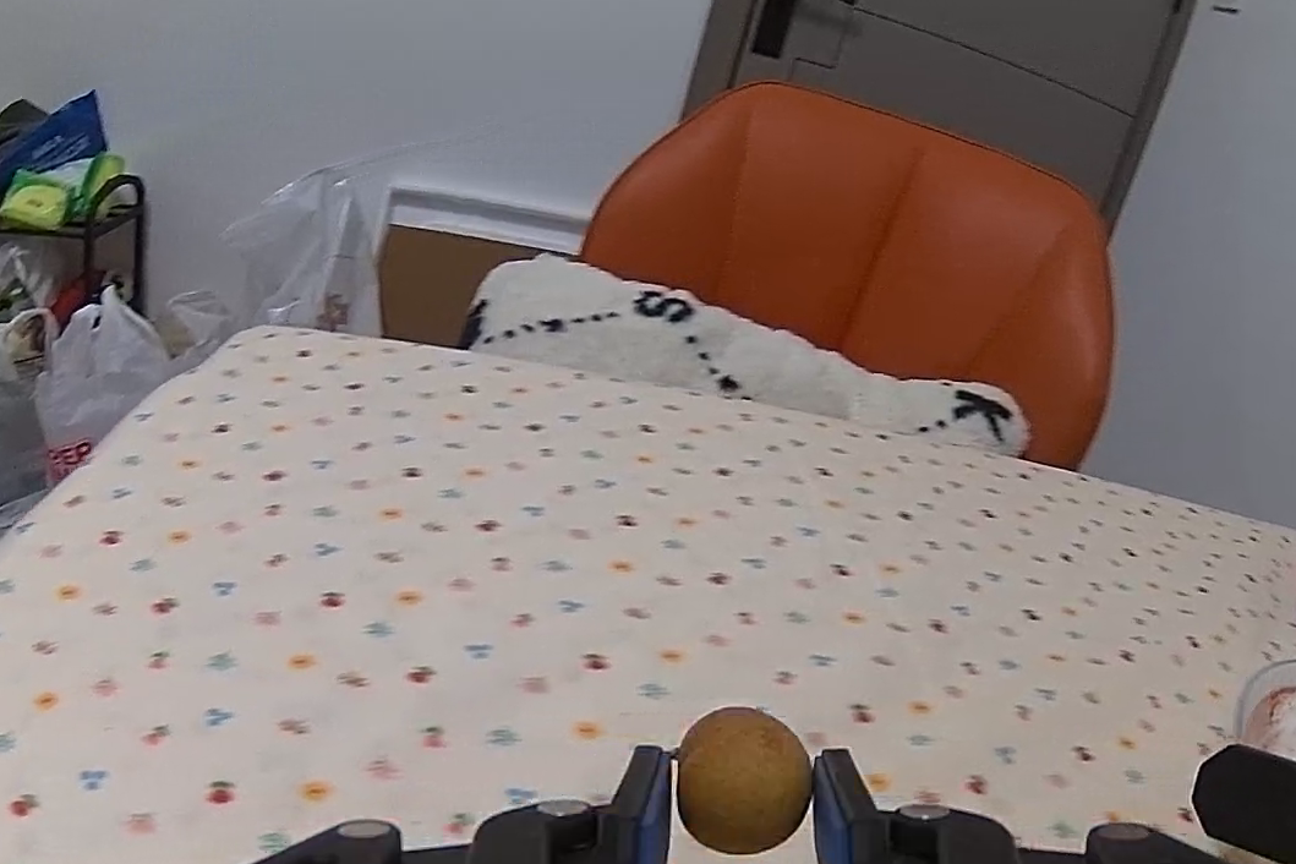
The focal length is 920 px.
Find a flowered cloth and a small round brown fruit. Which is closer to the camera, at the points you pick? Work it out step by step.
Flowered cloth: pixel (413, 584), depth ≈ 29.3 cm
Small round brown fruit: pixel (739, 761), depth ≈ 14.7 cm
Compare the depths: 14.7 < 29.3
Answer: small round brown fruit
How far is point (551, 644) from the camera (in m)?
0.29
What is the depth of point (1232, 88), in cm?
132.1
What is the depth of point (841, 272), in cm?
81.3
